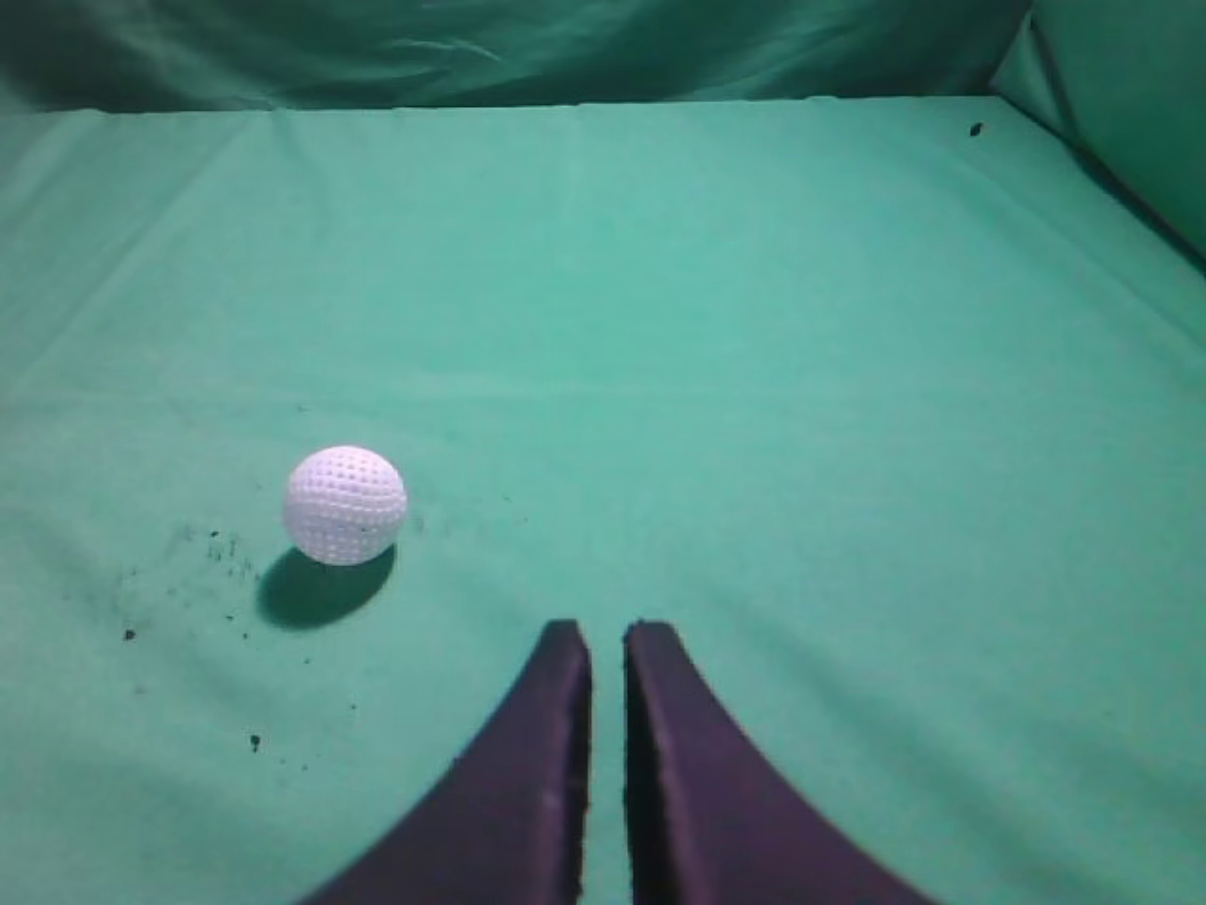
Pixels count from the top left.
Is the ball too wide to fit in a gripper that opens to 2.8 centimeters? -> Yep.
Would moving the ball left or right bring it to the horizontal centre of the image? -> Right.
